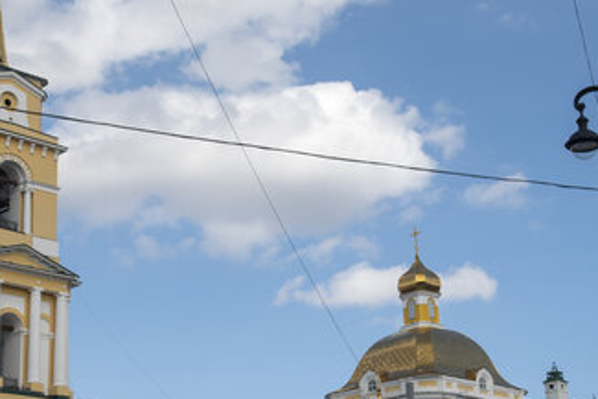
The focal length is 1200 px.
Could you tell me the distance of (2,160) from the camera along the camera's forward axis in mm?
68825

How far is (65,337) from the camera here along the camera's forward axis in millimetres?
68309

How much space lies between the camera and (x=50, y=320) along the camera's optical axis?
68365 mm

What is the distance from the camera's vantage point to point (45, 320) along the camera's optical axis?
6798cm

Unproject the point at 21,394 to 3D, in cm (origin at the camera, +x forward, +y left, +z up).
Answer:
(6468, 1531, -1074)

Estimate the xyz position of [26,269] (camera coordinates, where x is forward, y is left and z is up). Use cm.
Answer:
(6676, 1541, -395)

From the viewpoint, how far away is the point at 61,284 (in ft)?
225

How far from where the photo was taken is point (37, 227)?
228ft

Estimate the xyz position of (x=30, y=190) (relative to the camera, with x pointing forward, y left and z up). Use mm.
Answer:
(69646, 15817, 545)

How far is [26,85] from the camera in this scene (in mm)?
71170

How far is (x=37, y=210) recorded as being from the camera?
69862 mm

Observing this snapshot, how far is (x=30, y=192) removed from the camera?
69.6 metres
